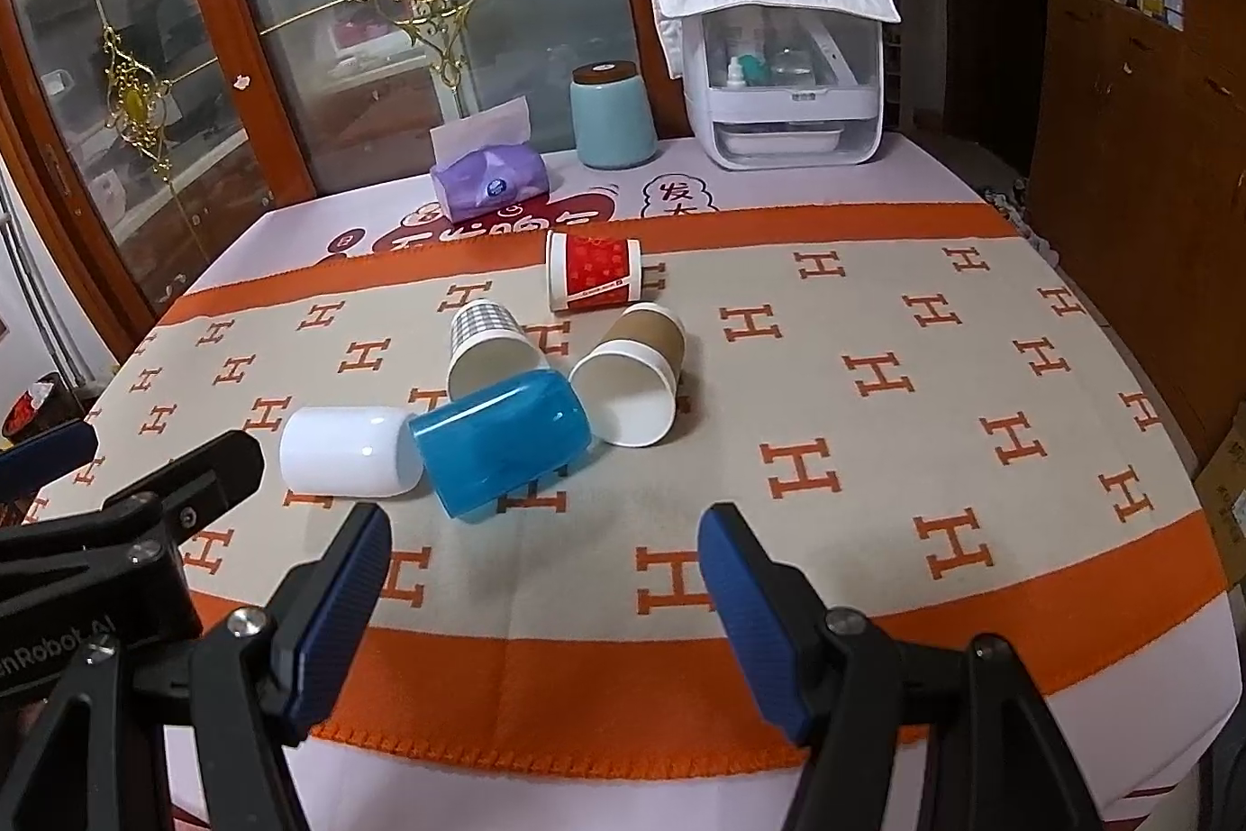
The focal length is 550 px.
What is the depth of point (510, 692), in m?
0.254
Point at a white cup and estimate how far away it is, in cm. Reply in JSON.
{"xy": [334, 451], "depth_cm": 34.4}
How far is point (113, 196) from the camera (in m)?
0.995
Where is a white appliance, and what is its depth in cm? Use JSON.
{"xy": [769, 27], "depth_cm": 53.5}
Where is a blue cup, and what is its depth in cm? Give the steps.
Position in the image: (499, 438)
Opposite edges: (426, 472), (579, 404)
Size in pixels = sqrt((579 - 426)^2 + (472 - 404)^2) = 167 px
Actual size: about 10.2 cm
Depth = focal length * actual size / size in pixels = 550 * 10.2 / 167 = 33.6 cm
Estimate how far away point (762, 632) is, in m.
0.085
